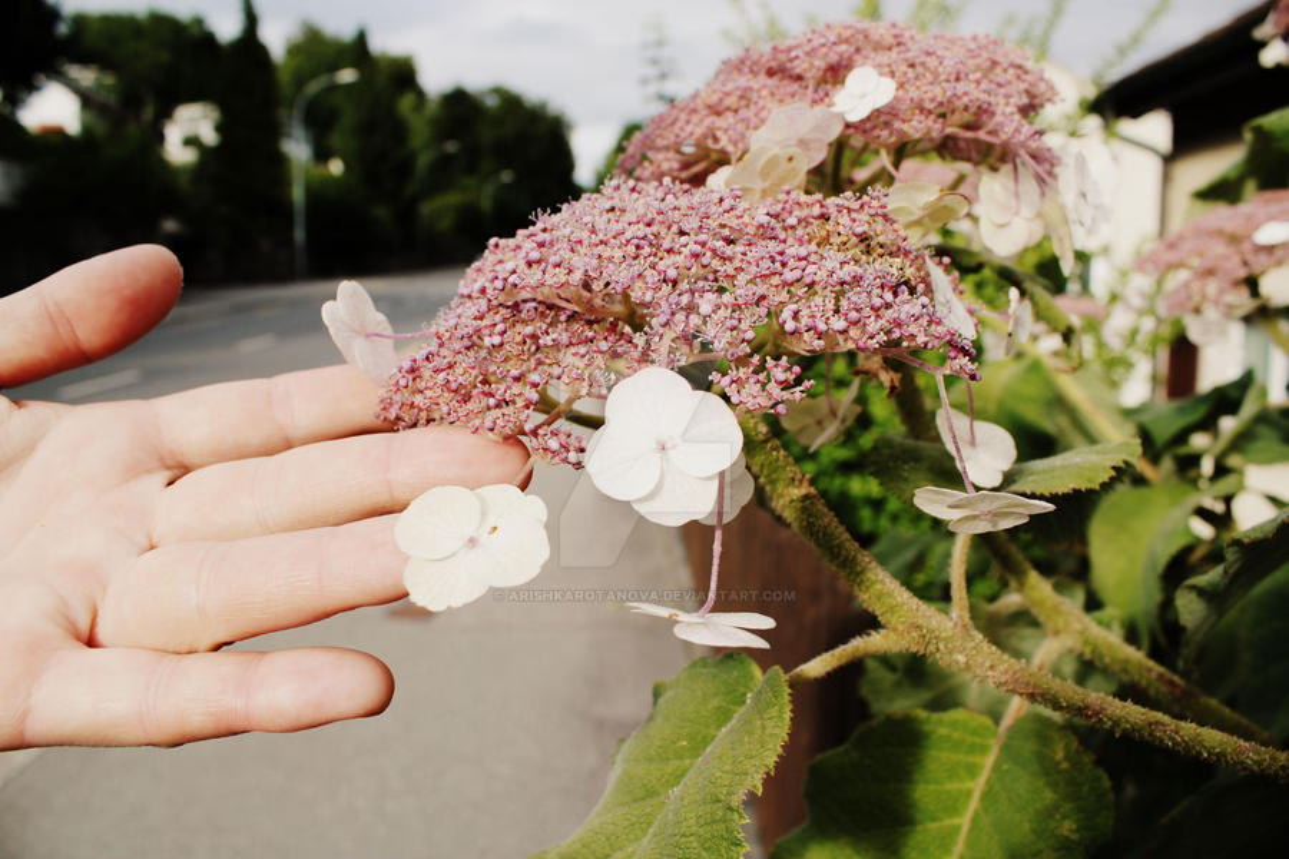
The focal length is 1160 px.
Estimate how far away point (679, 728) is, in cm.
28.1
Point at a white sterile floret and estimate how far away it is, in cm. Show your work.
Pixel: (663, 447)
Edges: (640, 371), (686, 521)
Size in the image = sqrt((686 - 640)^2 + (521 - 371)^2) = 157 px
Actual size: about 3.1 cm
Distance = focal length * actual size / size in the image = 1160 * 3.1 / 157 = 22.9 cm
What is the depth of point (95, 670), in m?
0.302
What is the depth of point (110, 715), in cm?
29.4
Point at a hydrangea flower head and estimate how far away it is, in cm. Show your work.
Pixel: (669, 305)
Edges: (398, 365), (927, 258)
Size in the image = sqrt((927 - 398)^2 + (365 - 258)^2) = 540 px
Actual size: about 11.5 cm
Distance = focal length * actual size / size in the image = 1160 * 11.5 / 540 = 24.7 cm
